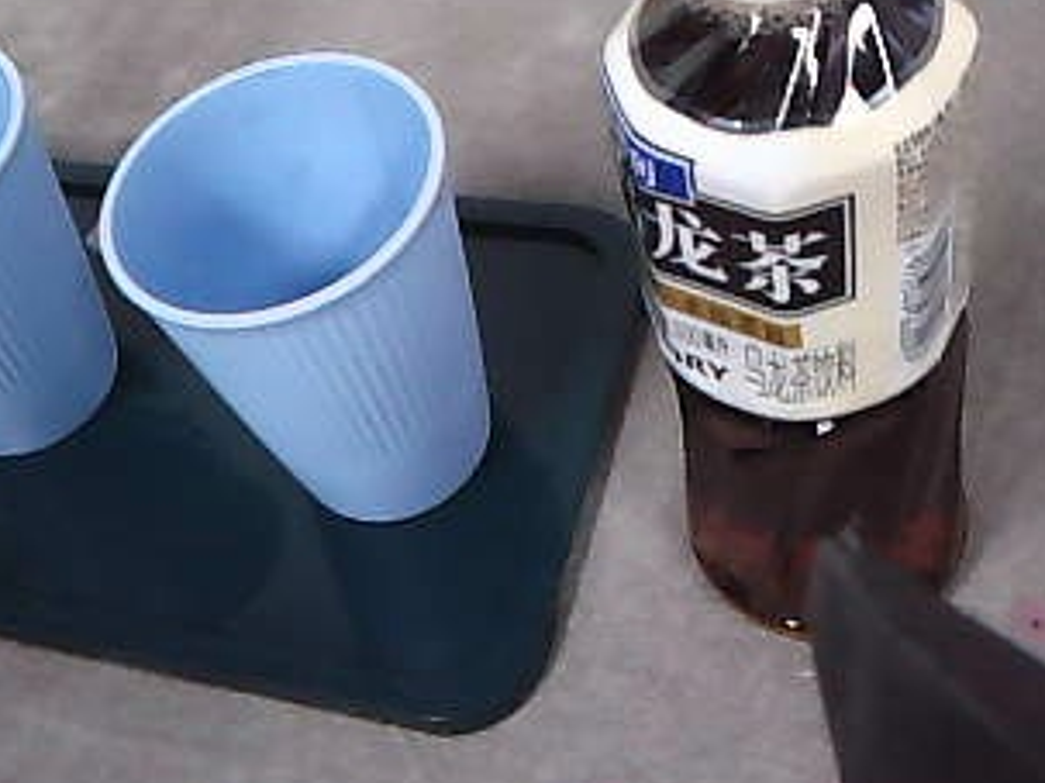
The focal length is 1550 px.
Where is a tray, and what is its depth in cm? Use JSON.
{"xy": [153, 539], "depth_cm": 42.2}
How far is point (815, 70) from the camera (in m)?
0.242
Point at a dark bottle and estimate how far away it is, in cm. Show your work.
Location: (788, 63)
Edge pixels: (632, 208), (967, 208)
Span in the image = 967 - 632 = 335 px
Actual span ≈ 5.6 cm
Depth = focal length × actual span / span in the image = 1550 × 5.6 / 335 = 25.9 cm
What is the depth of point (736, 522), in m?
0.338
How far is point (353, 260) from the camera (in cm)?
41.1
